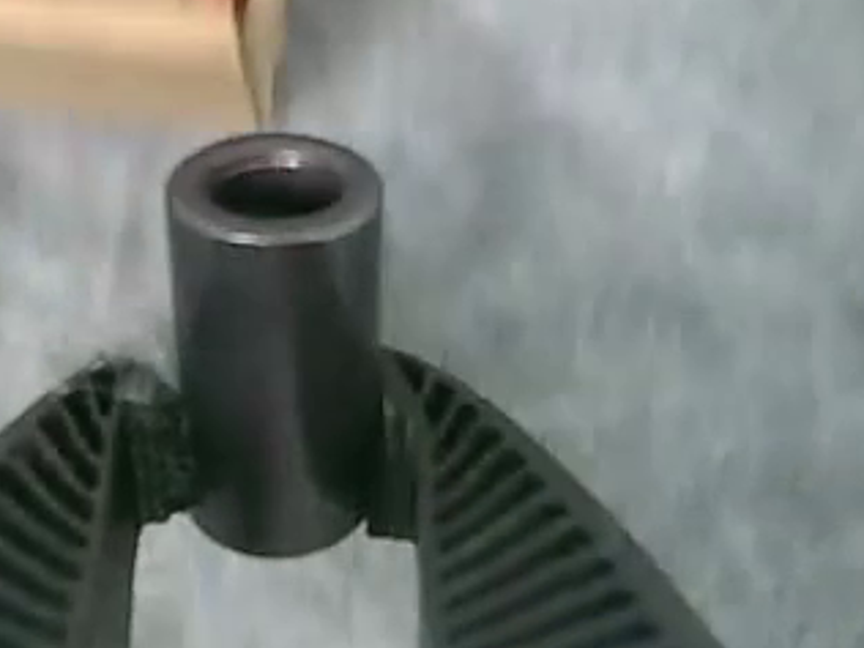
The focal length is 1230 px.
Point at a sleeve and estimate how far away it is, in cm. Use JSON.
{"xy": [272, 343], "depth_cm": 10.6}
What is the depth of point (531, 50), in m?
0.177
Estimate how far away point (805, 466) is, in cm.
16.3
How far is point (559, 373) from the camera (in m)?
0.166
